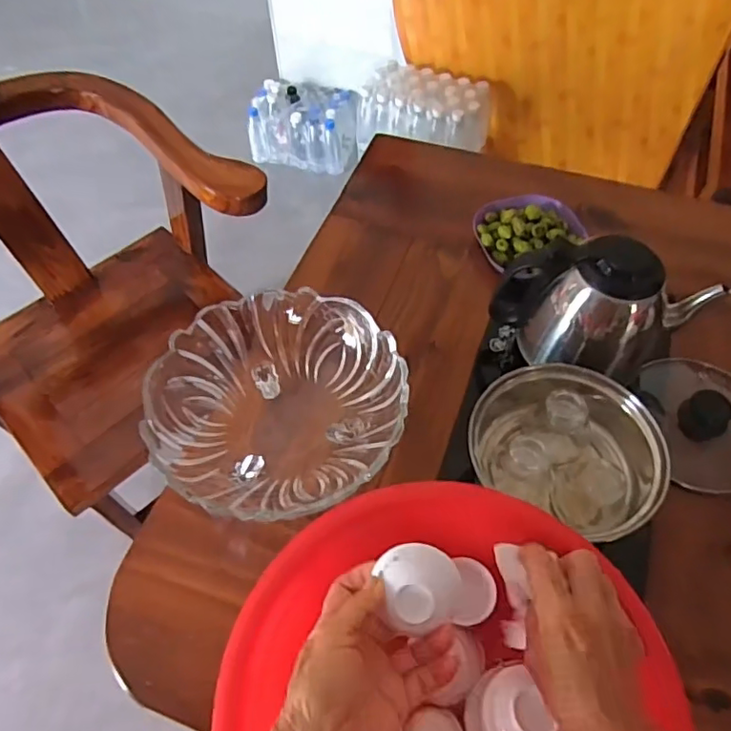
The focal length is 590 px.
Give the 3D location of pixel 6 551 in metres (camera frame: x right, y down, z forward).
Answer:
(-0.777, 0.402, 1.273)

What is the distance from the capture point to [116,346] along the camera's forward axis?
3.721ft

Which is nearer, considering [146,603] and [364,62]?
[146,603]

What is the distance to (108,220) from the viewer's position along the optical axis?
6.628ft

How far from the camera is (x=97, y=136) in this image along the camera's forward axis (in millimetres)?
1927

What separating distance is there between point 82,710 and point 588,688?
43.56 inches

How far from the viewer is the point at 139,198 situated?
2.095m

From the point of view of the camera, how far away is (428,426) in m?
0.617

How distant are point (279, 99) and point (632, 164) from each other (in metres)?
1.088

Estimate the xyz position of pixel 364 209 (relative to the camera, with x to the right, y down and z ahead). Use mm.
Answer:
(-2, -212, 799)

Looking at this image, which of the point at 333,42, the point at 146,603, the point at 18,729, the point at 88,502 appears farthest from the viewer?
the point at 333,42

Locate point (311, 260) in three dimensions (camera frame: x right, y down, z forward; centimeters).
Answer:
(-6.9, -13.4, 75.0)

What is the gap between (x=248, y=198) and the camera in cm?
94.7

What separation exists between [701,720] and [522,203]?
57.3 cm

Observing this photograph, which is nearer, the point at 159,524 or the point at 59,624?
the point at 159,524

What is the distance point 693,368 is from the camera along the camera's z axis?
2.062 feet

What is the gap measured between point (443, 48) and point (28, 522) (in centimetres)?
157.1

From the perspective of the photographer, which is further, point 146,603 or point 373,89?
point 373,89

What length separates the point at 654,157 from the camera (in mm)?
1612

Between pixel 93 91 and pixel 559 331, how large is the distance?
2.901 feet

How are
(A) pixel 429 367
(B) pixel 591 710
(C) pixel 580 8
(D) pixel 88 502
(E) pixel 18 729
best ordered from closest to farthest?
1. (B) pixel 591 710
2. (A) pixel 429 367
3. (D) pixel 88 502
4. (E) pixel 18 729
5. (C) pixel 580 8

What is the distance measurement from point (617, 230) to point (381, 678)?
25.48 inches

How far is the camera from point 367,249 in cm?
76.1
